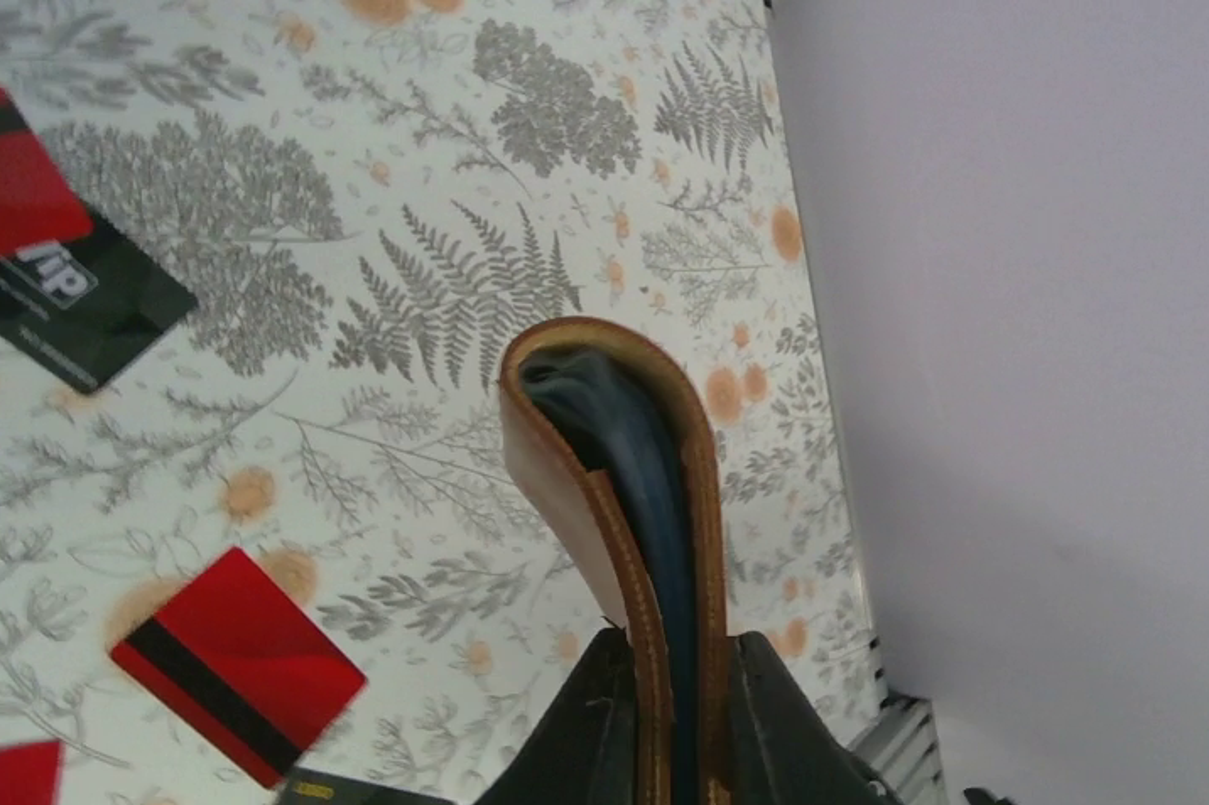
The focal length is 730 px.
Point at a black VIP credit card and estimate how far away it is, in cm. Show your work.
Location: (78, 299)
Opposite edges: (21, 349), (122, 233)
Size in the image = √((122 − 21)² + (349 − 233)²) = 154 px
Actual size ≈ 5.3 cm
Depth = focal length × actual size / size in the image = 730 × 5.3 / 154 = 25.1 cm
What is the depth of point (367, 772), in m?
0.318
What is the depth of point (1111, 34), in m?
0.537
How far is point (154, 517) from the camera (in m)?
0.270
